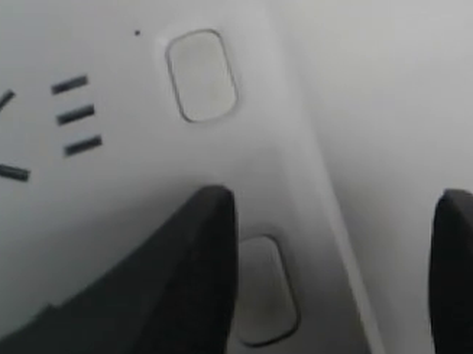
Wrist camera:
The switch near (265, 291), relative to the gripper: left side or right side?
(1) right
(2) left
2
